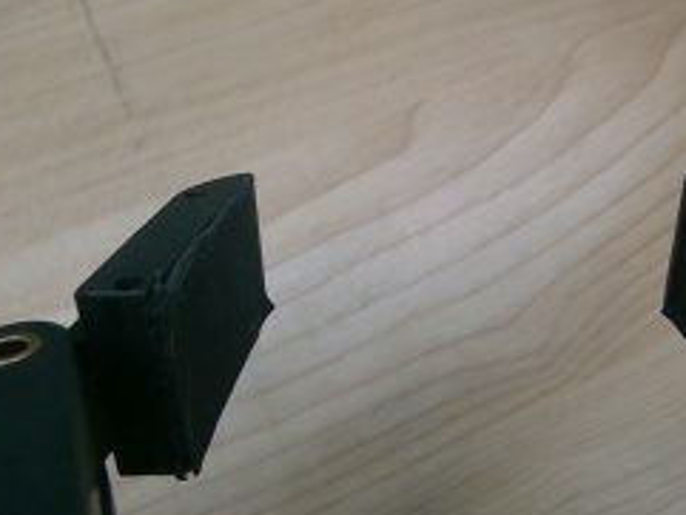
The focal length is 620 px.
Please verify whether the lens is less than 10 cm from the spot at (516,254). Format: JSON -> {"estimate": false}
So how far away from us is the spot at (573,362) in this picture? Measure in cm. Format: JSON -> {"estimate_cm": 13.8}
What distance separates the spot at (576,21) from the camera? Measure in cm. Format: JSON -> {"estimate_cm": 18.8}
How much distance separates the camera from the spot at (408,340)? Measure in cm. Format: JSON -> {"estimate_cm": 14.3}
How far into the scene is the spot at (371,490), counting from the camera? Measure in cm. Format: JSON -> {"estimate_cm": 12.9}
